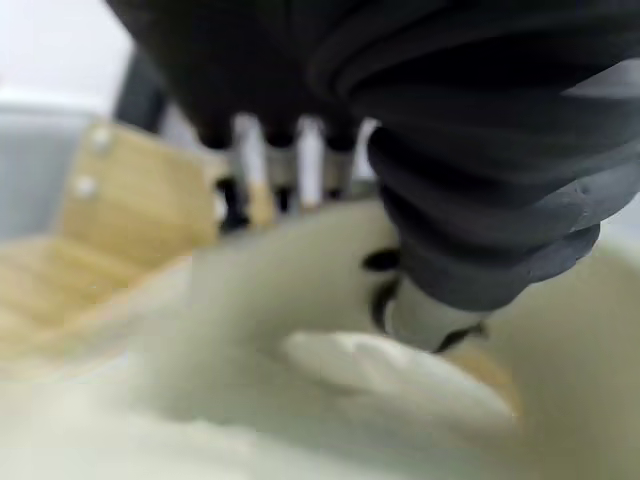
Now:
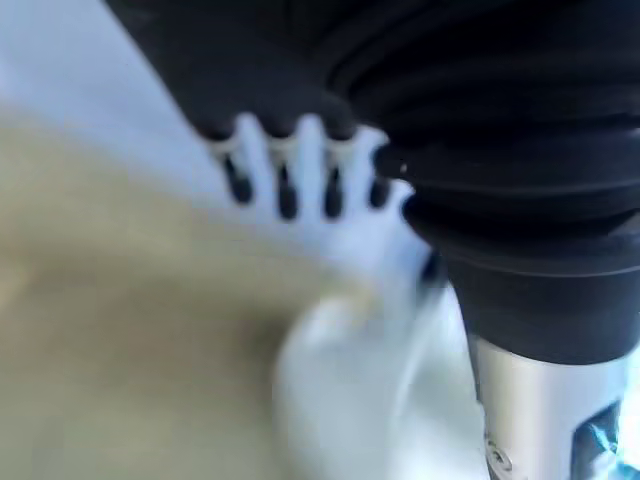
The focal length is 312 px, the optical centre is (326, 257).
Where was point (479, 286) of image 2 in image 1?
on the gripper
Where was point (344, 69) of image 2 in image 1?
on the gripper
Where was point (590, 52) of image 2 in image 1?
on the gripper
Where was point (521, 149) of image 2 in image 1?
on the gripper
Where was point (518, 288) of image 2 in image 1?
on the gripper
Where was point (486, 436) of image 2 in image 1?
moved
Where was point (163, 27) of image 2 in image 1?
on the gripper
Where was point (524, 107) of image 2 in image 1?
on the gripper
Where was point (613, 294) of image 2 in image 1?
on the gripper
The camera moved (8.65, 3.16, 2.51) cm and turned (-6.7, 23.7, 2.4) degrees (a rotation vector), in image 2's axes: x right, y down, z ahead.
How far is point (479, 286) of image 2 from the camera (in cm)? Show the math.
Same point in image 1: it moves with the camera, so can't triangulate
Depth ≈ 7.8 cm
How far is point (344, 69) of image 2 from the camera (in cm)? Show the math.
Same point in image 1: it moves with the camera, so can't triangulate
Depth ≈ 6.8 cm
